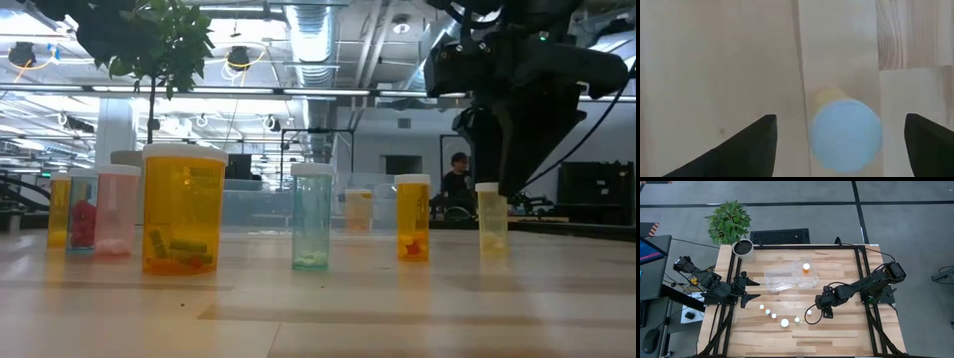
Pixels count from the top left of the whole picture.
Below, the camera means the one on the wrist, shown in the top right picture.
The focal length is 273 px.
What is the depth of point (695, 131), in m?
0.16
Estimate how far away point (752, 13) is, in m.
0.15
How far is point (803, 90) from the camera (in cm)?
15.9
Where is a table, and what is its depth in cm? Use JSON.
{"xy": [708, 83], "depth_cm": 15.8}
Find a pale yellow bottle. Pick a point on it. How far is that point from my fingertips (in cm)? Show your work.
Where the fingertips would meet: pixel (836, 122), depth ≈ 10.9 cm
Pale yellow bottle: pixel (845, 133), depth ≈ 9.5 cm
Ahead = object depth - fingertip depth = 9.5 - 10.9 = -1.4 cm
Right of the fingertips ≈ 0.2 cm
Down from the fingertips ≈ 0.1 cm
Distance = sqrt(ahead^2 + right^2 + down^2) = sqrt((-1.4)^2 + 0.2^2 + 0.1^2) = 1.4 cm
